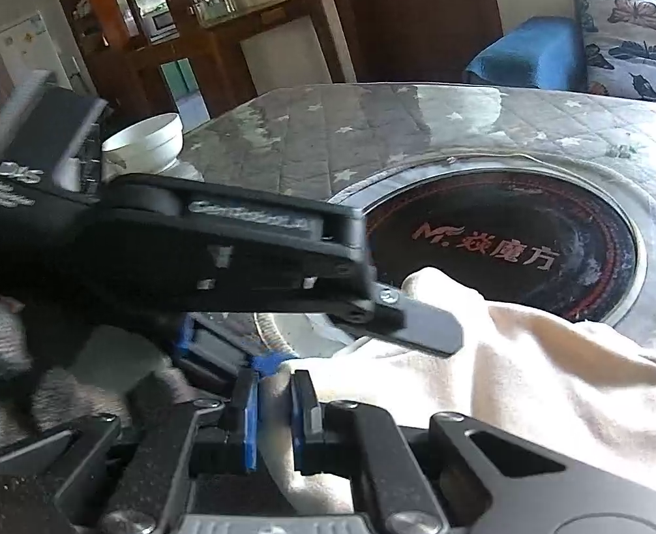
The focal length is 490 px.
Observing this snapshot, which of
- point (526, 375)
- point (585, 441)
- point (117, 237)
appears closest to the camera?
point (117, 237)

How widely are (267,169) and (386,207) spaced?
0.634 ft

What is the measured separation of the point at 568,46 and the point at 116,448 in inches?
66.79

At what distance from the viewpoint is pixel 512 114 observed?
521mm

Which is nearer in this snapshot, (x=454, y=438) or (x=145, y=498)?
(x=145, y=498)

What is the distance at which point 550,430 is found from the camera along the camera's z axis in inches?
7.45

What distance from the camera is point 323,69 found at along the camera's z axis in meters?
2.526

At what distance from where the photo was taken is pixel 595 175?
1.230ft

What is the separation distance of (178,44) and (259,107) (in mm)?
1594

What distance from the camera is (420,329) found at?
0.170 metres

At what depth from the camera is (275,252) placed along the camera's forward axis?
5.18 inches

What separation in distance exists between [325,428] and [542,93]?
0.596 metres

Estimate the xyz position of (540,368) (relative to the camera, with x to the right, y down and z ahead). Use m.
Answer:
(0.105, 0.049, 0.217)

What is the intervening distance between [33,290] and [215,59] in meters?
2.080

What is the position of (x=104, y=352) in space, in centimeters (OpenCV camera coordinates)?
(-7.5, 2.9, 15.0)

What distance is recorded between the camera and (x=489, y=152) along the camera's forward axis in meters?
0.458

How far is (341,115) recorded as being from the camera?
25.72 inches

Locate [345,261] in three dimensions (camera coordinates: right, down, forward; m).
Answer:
(0.005, -0.002, 0.135)

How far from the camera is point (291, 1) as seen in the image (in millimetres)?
2191

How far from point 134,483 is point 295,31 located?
2.727 metres

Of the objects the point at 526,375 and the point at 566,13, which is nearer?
the point at 526,375

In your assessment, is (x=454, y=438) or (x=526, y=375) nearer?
(x=454, y=438)

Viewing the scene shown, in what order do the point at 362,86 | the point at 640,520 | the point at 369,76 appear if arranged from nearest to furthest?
the point at 640,520
the point at 362,86
the point at 369,76
